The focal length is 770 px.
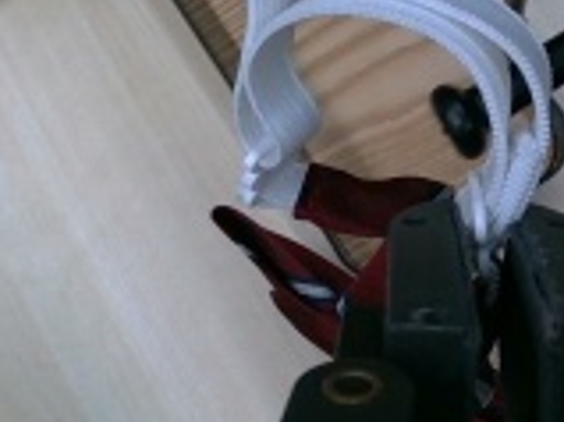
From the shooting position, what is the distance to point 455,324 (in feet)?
0.246

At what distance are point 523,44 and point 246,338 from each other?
0.793ft

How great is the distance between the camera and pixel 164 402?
32.2 centimetres

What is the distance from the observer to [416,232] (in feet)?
0.318

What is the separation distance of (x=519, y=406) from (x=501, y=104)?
3.7cm

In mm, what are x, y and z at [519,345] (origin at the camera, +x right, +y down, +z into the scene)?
(27, 15, 85)

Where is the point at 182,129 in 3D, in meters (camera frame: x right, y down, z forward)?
(-0.040, -0.034, 0.331)

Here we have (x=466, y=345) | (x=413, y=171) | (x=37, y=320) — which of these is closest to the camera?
(x=466, y=345)

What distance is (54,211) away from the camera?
13.32 inches

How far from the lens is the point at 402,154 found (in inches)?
11.96

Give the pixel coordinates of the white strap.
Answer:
[363,8]

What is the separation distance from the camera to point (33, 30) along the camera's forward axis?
1.141 feet

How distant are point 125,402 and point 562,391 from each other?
27.5 centimetres

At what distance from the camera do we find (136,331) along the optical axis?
32.7cm

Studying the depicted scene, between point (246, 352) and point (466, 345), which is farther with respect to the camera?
point (246, 352)

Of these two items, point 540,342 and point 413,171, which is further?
point 413,171

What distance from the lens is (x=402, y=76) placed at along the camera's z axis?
0.306m
